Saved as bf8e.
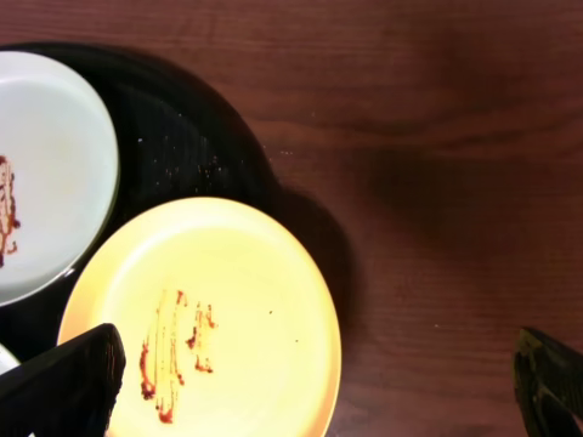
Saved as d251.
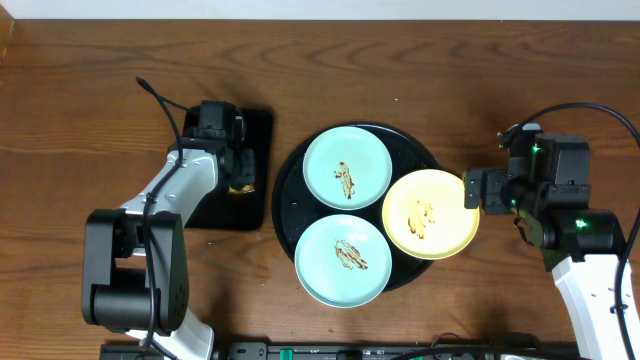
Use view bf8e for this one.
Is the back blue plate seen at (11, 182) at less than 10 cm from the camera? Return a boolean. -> False
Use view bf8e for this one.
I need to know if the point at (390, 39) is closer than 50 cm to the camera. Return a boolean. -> True
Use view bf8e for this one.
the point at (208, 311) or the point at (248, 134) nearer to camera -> That would be the point at (208, 311).
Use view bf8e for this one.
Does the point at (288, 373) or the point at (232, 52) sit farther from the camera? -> I'd go with the point at (232, 52).
